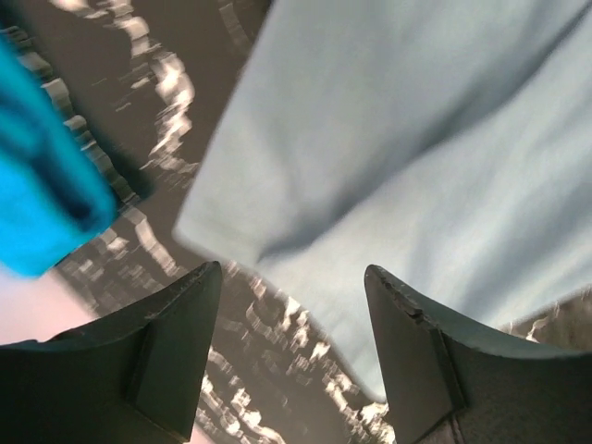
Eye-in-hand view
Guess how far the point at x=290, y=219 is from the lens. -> It's roughly 8.5in from the lens.
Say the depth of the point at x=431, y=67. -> It's 5.9in away.
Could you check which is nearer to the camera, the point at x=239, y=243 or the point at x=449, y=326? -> The point at x=449, y=326.
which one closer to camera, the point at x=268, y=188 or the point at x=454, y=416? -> The point at x=454, y=416 is closest.
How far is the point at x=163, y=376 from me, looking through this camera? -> I'd say 3.5in.
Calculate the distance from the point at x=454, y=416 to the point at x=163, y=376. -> I'd say 2.6in.
